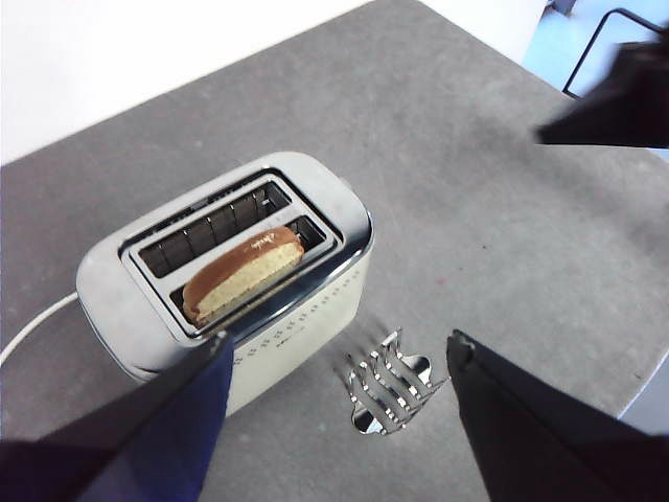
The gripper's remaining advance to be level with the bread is twenty-one centimetres.
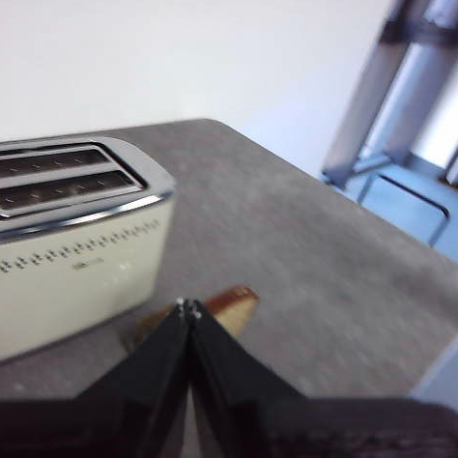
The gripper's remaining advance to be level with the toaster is twenty-four centimetres.
